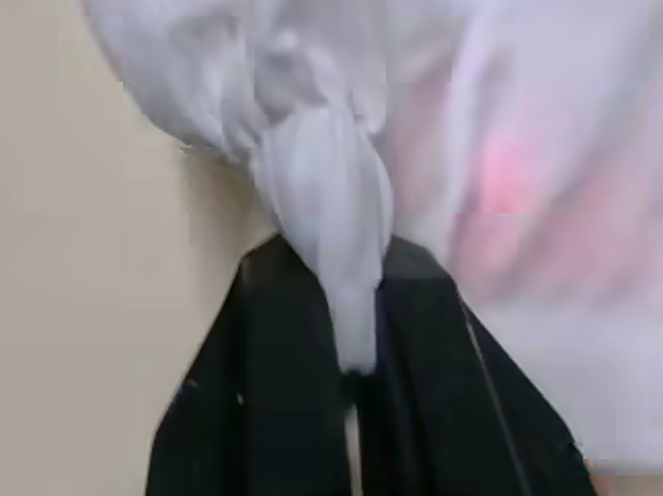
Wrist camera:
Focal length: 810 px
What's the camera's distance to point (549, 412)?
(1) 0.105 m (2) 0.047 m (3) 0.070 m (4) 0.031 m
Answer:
3
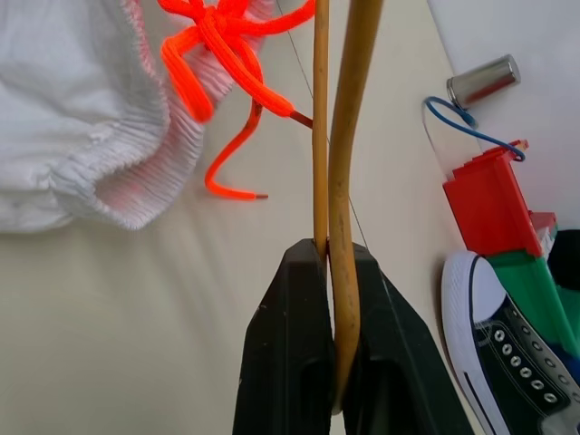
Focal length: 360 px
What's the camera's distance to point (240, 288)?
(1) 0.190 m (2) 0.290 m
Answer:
1
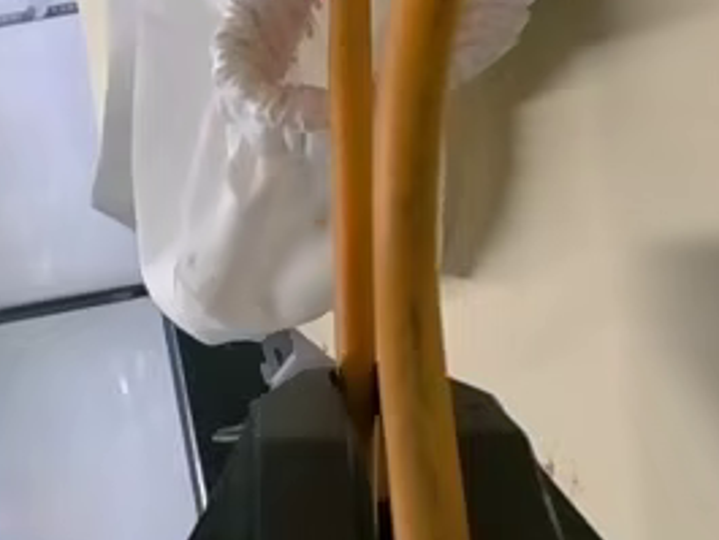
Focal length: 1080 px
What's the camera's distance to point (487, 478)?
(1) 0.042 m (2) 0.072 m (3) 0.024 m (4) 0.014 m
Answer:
2
